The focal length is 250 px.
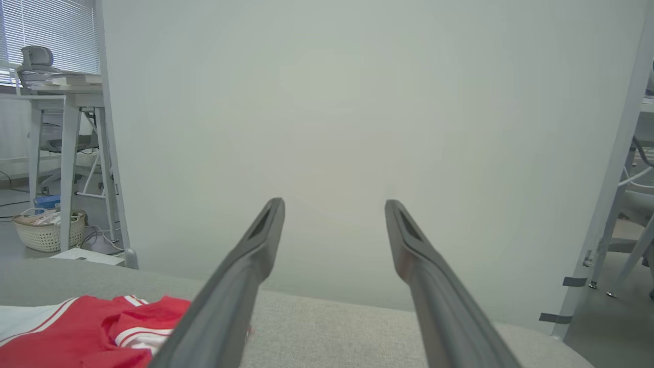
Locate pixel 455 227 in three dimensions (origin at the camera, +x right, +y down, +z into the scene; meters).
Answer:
(0.274, 0.091, 0.529)

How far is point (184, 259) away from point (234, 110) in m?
0.47

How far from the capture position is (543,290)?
1.681 ft

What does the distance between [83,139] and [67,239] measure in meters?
1.61

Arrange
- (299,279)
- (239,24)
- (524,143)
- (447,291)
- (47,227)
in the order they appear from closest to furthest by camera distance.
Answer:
1. (447,291)
2. (524,143)
3. (239,24)
4. (299,279)
5. (47,227)

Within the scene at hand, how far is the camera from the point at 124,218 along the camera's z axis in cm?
76.4

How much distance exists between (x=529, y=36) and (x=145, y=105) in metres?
0.87

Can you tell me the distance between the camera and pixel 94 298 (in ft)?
1.19

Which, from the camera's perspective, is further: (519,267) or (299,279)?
(299,279)

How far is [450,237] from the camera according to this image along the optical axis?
0.54 meters

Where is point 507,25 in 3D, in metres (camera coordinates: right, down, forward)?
(0.320, -0.281, 0.427)

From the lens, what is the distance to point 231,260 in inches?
3.13

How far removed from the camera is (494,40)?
0.44 meters

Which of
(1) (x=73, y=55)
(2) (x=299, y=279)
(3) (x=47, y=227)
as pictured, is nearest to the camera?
(2) (x=299, y=279)

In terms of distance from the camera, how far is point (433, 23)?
454 mm

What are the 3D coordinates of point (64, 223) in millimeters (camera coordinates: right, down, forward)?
(-1122, 167, 1024)

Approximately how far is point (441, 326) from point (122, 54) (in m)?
0.89

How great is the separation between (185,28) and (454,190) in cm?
71.2

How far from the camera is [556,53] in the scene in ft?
1.37

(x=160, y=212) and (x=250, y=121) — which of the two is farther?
(x=160, y=212)

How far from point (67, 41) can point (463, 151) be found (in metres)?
3.67

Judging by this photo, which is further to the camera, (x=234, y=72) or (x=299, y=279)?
(x=299, y=279)

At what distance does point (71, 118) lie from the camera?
96.1 centimetres
